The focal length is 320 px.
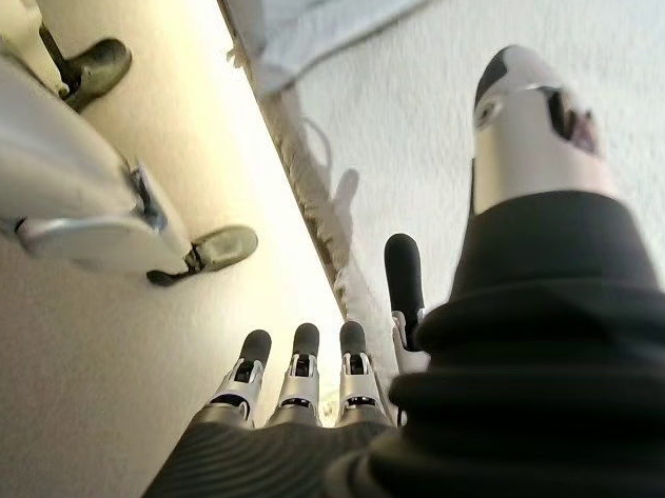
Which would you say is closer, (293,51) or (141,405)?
(293,51)

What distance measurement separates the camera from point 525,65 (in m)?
0.08

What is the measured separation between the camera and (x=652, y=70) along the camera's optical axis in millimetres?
247

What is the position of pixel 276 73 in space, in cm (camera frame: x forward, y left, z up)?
(38.1, 6.2, 20.0)

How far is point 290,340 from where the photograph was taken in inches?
25.06

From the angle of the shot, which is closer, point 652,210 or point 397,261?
point 397,261

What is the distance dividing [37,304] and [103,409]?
8.52 inches

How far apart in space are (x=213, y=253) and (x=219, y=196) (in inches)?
4.33

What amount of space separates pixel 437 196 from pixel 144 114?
565 millimetres

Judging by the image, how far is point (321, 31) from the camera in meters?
0.34

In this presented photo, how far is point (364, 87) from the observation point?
13.68 inches

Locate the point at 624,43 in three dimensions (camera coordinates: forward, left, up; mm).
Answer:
(249, -219, 154)

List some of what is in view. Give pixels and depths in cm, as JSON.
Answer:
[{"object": "lit strip", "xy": [262, 157], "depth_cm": 64.7}]

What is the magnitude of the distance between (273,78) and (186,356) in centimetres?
49.7

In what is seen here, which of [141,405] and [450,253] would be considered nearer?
[450,253]

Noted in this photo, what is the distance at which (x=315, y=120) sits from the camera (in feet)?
1.22

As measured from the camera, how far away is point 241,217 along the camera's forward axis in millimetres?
635

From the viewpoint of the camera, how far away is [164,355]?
0.60 m
